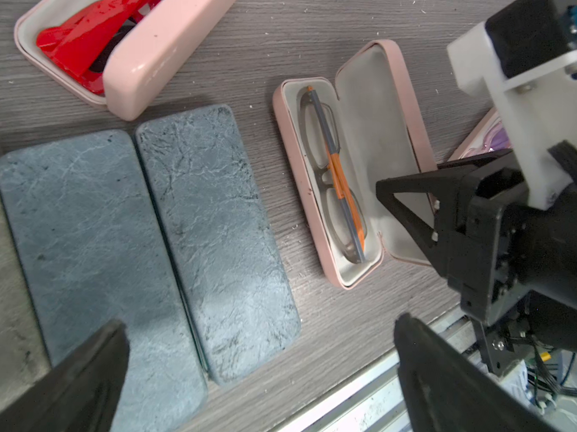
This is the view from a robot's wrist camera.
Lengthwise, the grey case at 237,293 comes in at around 15.7 centimetres.
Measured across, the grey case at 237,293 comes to 6.4 centimetres.
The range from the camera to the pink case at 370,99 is 21.9 centimetres.
